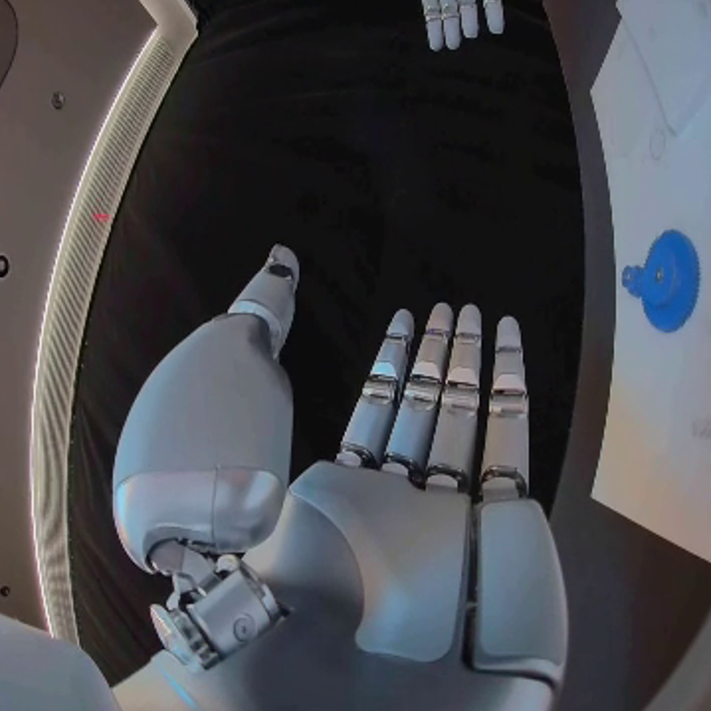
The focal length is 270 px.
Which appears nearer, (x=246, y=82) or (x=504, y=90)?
(x=504, y=90)

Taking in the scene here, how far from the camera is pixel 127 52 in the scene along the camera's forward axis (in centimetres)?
72.6

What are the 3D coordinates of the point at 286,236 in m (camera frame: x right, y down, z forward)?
(-0.190, -0.262, 0.690)

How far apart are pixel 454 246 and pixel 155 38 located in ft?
6.341

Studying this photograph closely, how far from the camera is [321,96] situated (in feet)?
2.351

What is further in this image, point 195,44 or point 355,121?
point 195,44

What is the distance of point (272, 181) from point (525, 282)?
733 millimetres

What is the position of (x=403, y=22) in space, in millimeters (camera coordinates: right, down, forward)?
(214, -978, 677)

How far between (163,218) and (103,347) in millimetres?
552

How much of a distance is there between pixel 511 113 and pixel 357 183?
0.510 m

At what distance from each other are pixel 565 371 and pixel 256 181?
91.3 cm

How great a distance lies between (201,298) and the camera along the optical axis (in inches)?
29.08

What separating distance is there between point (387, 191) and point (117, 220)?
1.314m

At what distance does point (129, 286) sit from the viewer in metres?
0.842

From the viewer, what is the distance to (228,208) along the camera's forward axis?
2.459 ft

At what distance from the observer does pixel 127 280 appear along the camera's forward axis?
84.9 centimetres

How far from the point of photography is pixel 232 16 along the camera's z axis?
3.021 feet

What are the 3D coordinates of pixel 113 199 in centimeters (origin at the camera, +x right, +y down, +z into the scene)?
(-123.6, -60.7, 91.0)

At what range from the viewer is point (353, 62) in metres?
0.704

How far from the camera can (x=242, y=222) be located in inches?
28.71

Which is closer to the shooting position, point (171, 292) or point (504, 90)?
point (504, 90)
